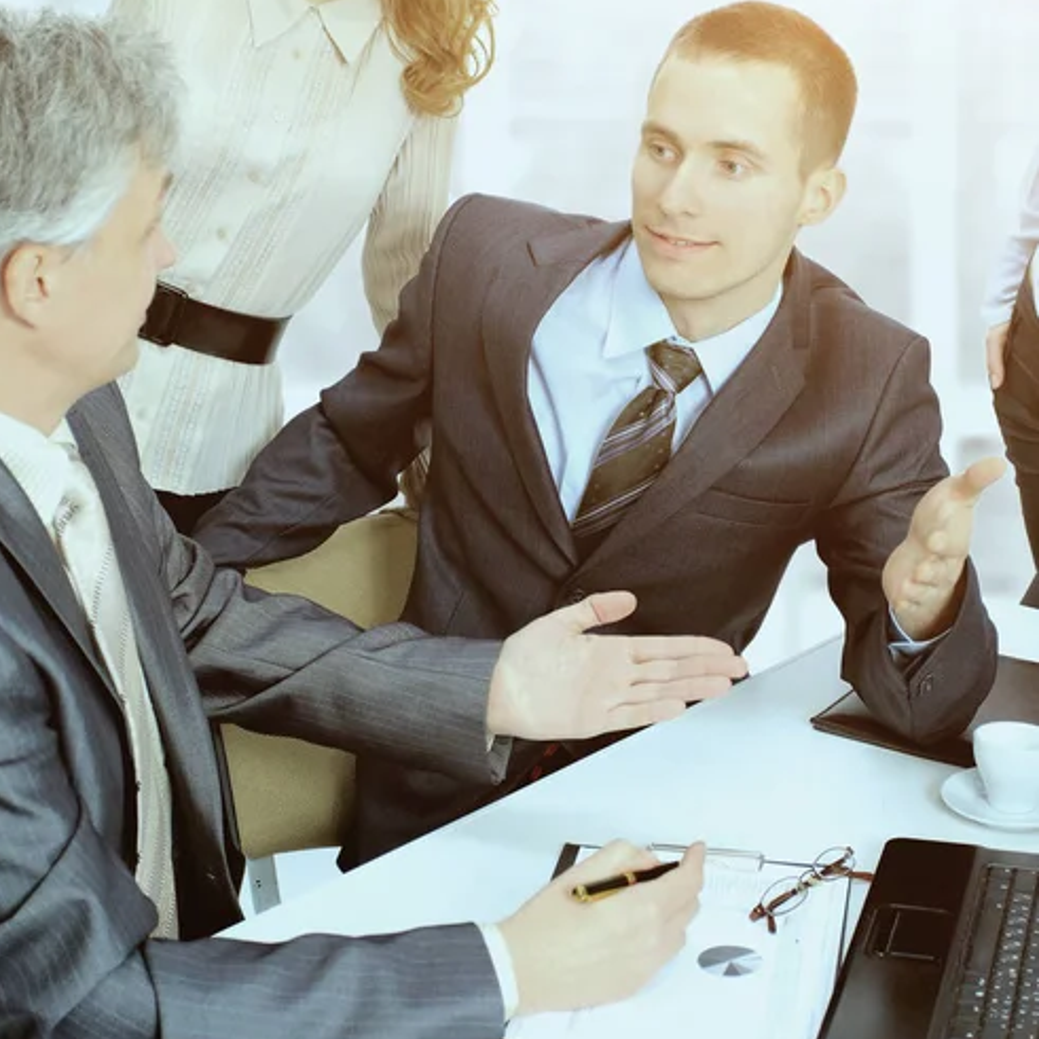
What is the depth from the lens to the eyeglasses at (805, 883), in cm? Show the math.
Edges: (748, 919), (854, 864)
Real size parallel to the image plane ≈ 9.2 cm
Size in pixels = √((854 - 748)² + (919 - 864)²) = 119 px
Focal length ≈ 1840 px
Depth = focal length × real size / size in pixels = 1840 × 9.2 / 119 = 142.3 cm
